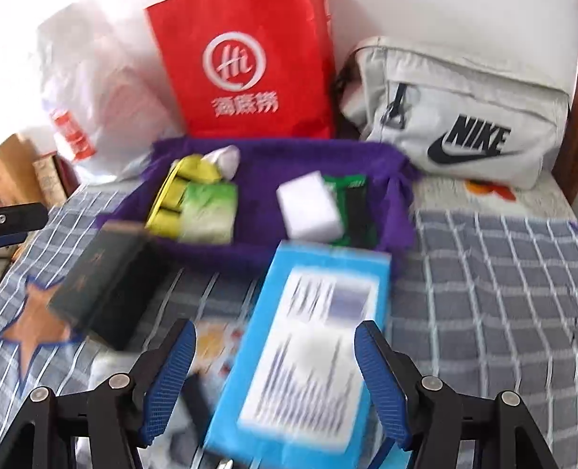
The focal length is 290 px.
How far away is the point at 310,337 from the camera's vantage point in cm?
17.2

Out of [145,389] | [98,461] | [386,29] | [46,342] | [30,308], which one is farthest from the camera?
[386,29]

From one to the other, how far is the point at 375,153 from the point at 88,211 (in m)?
0.457

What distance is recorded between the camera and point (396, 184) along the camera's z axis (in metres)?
0.304

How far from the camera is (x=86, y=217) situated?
0.397 m

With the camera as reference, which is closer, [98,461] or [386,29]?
[98,461]

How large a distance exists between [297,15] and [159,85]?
12.97 inches

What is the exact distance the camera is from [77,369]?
218 millimetres

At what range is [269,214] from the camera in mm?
337

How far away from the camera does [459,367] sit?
188 millimetres

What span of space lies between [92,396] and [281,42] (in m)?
0.375

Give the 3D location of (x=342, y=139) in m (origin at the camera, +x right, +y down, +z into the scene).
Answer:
(0.081, -0.143, 0.418)

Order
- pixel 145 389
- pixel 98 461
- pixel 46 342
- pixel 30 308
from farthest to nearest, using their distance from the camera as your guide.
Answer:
pixel 30 308
pixel 46 342
pixel 145 389
pixel 98 461

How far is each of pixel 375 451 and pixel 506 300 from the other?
188 mm

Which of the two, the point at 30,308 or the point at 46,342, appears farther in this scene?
the point at 30,308

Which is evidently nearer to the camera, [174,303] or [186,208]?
[174,303]

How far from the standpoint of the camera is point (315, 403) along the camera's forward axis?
144 mm

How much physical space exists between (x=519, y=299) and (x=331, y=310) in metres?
0.209

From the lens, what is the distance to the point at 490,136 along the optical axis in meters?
0.294

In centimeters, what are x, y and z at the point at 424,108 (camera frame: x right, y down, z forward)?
(17.0, -15.8, 31.2)

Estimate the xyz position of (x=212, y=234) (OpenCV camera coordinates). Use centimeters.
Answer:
(-7.6, -0.1, 28.6)

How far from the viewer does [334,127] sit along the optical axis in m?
0.396

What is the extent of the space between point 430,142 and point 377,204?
0.390 feet
